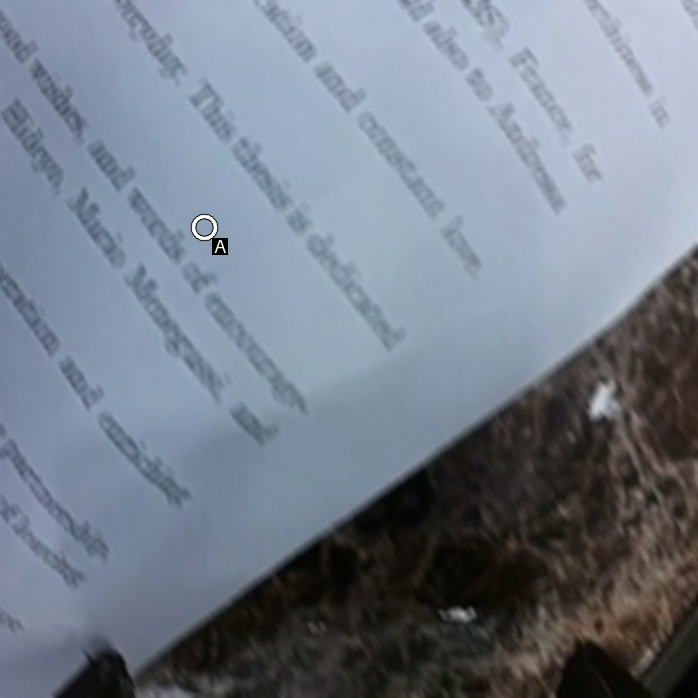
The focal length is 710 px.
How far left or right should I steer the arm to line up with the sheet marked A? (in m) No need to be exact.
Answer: Roughly 0.02 meters left for the sheet marked A.
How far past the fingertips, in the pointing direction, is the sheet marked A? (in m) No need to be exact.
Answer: The sheet marked A: 0.02 meters.
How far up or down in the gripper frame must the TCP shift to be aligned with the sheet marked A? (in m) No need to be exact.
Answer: Offset is 0.06 meters up.
